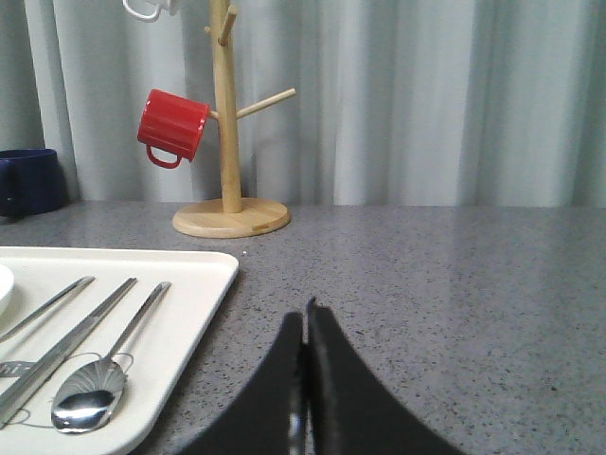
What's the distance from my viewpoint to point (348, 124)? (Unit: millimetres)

644 millimetres

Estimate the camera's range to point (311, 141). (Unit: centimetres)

67.5 centimetres

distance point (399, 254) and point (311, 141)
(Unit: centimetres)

25.1 centimetres

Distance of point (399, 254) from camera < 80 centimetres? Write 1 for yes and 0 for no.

1

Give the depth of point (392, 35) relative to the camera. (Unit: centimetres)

61.8 centimetres

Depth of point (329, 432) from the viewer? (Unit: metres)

0.069 metres

